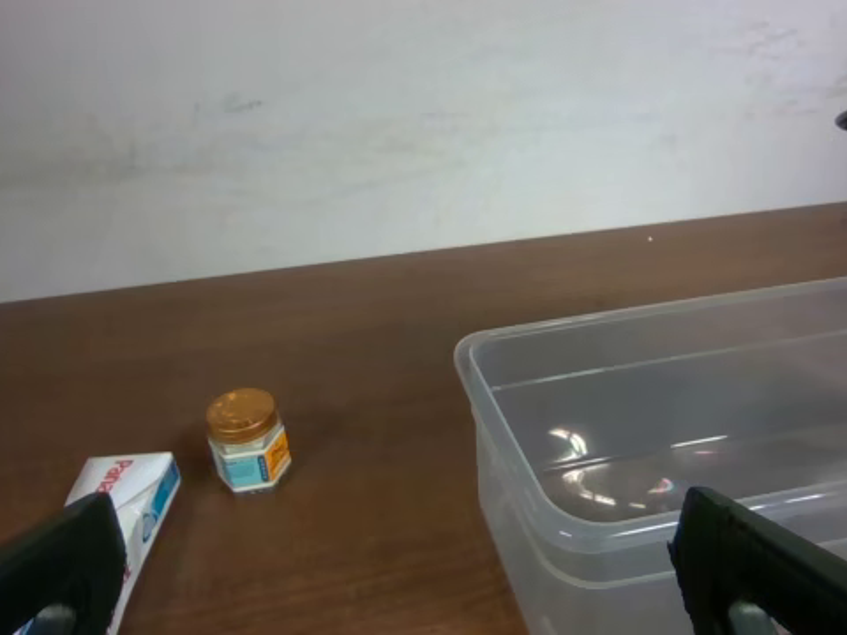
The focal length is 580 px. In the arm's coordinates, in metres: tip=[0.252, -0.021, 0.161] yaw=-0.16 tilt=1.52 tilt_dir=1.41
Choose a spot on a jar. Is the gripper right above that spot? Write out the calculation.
Jar: pixel (247, 440)
Going straight down, the gripper lands: below the image
Error right in the image ≈ -0.093 m
Error up in the image ≈ 0.180 m
Image right, in the arm's axes = (cos(yaw), sin(yaw)) = (cos(-0.16), sin(-0.16)) = (0.987, -0.159)
Image up, in the arm's axes = (-sin(yaw), cos(yaw)) = (0.159, 0.987)
Move = error right * image right + error up * image up = -0.093 * (0.987, -0.159) + 0.180 * (0.159, 0.987) = (-0.063, 0.192) m
Goal = tip + move = (0.252, -0.021) + (-0.063, 0.192) = (0.189, 0.171) m
Length of the move = sqrt((-0.063)^2 + 0.192^2) = 0.202 m
Lined up (within 0.02 m)? 0.202 >= 0.02, so no
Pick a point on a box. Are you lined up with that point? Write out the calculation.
Box: pixel (722, 394)
Going straight down, the gripper lands: below the image
Error right in the image ≈ 0.178 m
Error up in the image ≈ 0.200 m
Image right, in the arm's axes = (cos(yaw), sin(yaw)) = (cos(-0.16), sin(-0.16)) = (0.987, -0.159)
Image up, in the arm's axes = (-sin(yaw), cos(yaw)) = (0.159, 0.987)
Move = error right * image right + error up * image up = 0.178 * (0.987, -0.159) + 0.200 * (0.159, 0.987) = (0.207, 0.169) m
Goal = tip + move = (0.252, -0.021) + (0.207, 0.169) = (0.459, 0.148) m
Length of the move = sqrt(0.207^2 + 0.169^2) = 0.267 m
Lined up (within 0.02 m)? 0.267 >= 0.02, so no
